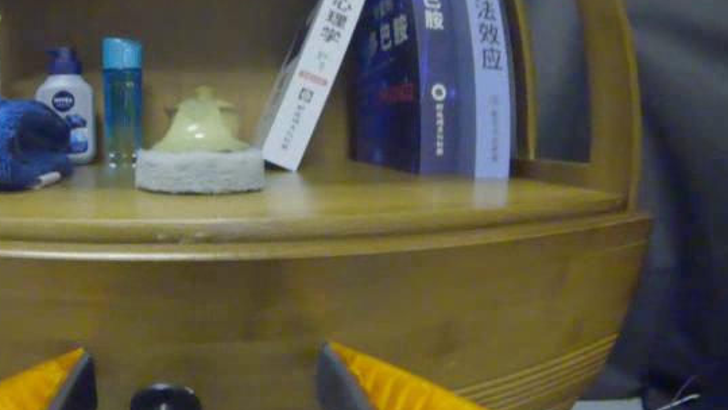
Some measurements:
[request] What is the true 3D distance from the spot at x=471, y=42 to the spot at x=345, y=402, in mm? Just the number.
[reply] 297
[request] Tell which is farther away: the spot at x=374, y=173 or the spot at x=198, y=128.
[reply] spot at x=374, y=173
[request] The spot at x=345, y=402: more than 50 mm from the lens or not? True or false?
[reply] True
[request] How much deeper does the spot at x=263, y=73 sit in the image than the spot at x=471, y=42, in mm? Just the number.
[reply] 174
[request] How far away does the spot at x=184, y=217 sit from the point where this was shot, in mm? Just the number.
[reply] 154
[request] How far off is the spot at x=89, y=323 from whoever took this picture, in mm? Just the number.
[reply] 126
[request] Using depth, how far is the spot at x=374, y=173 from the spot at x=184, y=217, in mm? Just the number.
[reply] 221
